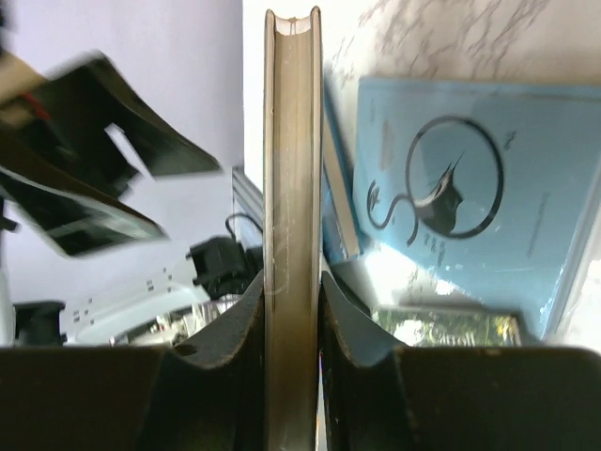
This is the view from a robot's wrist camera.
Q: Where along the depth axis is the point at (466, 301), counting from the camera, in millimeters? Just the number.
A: 290
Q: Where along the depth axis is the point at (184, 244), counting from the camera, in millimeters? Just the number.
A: 864
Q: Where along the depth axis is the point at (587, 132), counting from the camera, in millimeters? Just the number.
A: 185
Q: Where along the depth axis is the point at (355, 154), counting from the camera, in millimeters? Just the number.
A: 372
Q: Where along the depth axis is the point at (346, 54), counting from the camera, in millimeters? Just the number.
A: 379
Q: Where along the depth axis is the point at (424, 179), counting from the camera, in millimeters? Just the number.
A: 290
